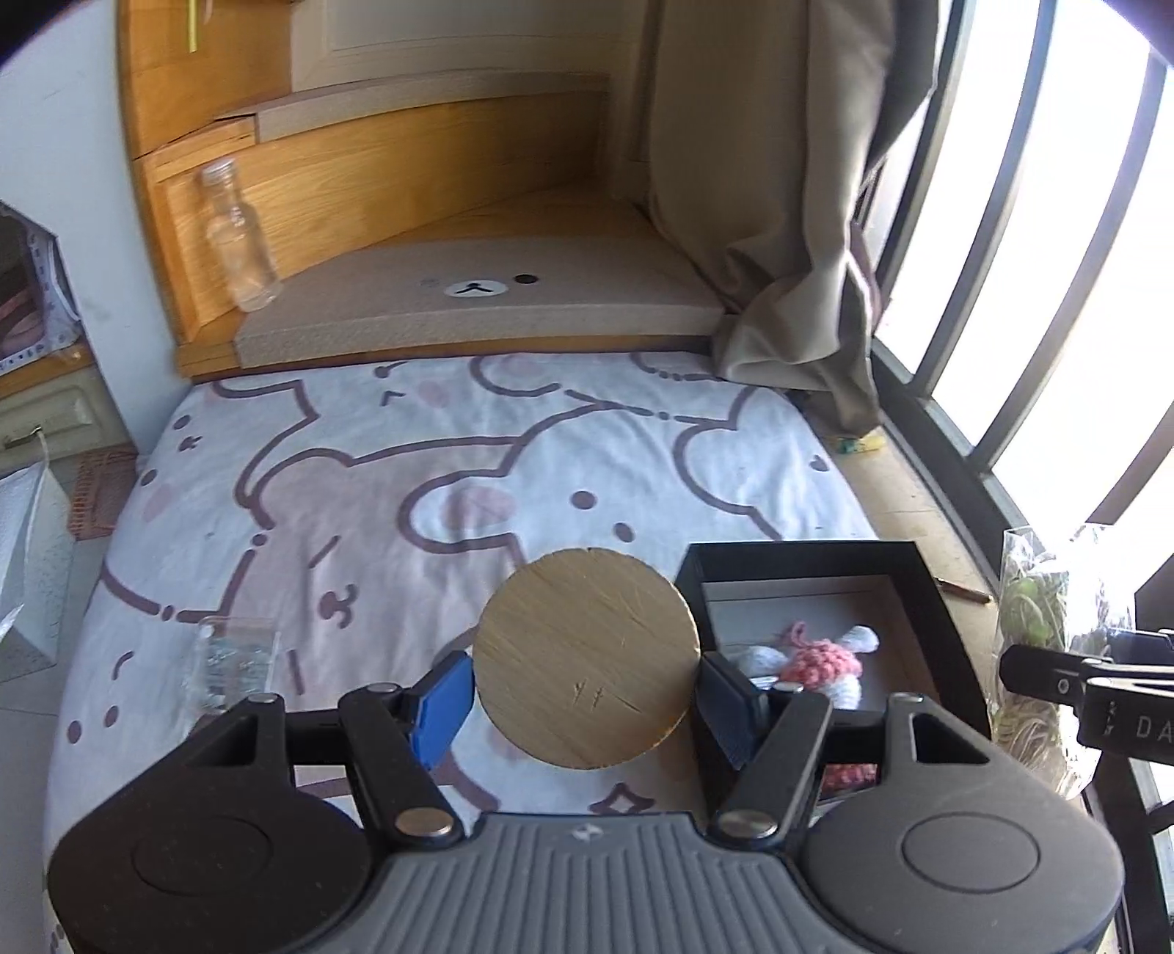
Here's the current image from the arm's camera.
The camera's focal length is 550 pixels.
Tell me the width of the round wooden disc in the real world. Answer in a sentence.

The span of the round wooden disc from edge to edge is 2.4 in.

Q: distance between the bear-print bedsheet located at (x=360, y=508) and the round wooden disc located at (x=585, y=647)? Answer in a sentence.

Going straight from the bear-print bedsheet located at (x=360, y=508) to the round wooden disc located at (x=585, y=647) covers 12.8 in.

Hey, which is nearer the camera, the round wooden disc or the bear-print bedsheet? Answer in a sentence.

The round wooden disc and the bear-print bedsheet differ in depth, and the closer of them is the round wooden disc.

